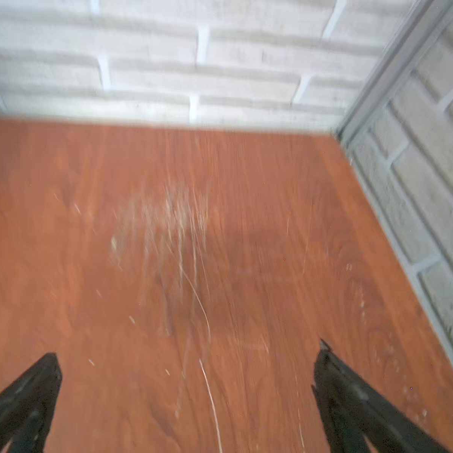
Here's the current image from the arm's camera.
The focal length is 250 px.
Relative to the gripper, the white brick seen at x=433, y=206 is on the right.
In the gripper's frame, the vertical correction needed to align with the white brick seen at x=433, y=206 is 34 millimetres down.
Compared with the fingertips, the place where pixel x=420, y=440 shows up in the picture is lower.
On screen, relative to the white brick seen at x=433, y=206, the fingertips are lower.
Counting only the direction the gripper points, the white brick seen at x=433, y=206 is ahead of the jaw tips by 230 millimetres.
